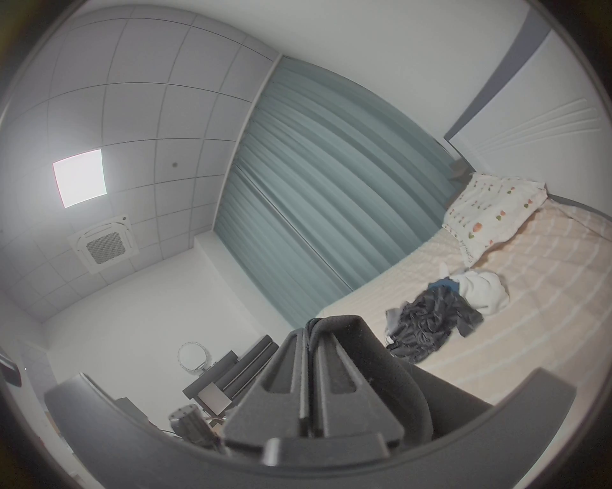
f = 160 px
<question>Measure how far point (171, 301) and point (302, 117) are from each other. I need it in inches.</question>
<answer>139.5 in</answer>
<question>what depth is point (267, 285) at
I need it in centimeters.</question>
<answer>291.2 cm</answer>
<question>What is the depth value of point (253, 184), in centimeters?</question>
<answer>226.0 cm</answer>
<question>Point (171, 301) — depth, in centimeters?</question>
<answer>240.4 cm</answer>
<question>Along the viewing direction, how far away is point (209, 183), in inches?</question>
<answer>92.1 in</answer>
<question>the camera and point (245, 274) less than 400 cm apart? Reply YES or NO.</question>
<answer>YES</answer>
